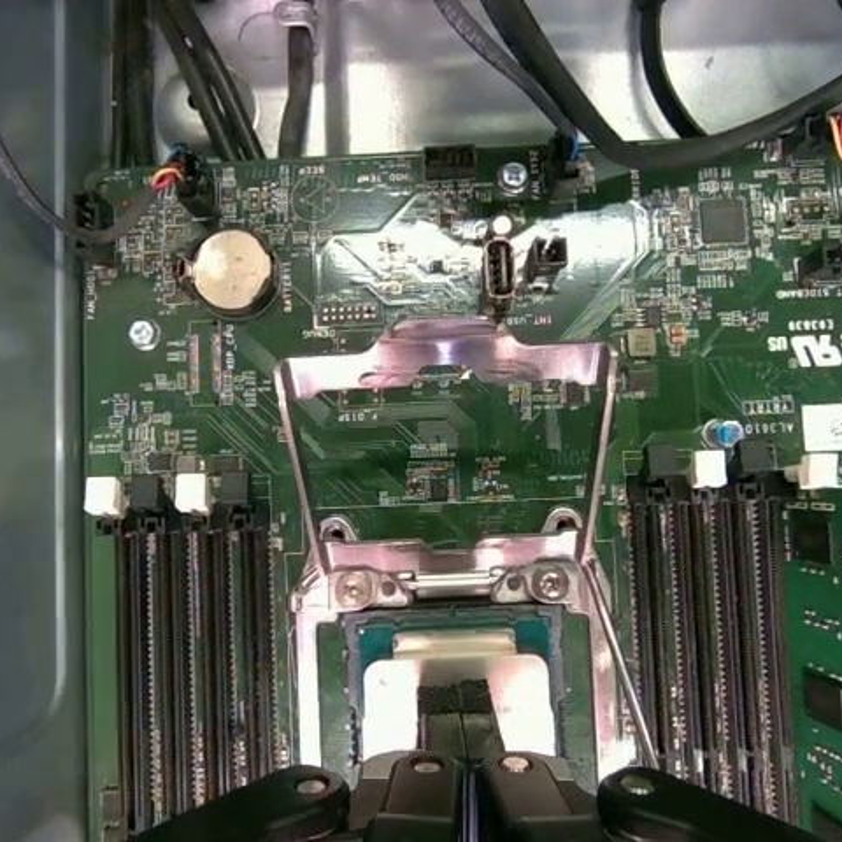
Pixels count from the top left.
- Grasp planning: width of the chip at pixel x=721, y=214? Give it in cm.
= 1.1
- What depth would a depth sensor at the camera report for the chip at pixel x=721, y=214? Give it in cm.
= 17.3
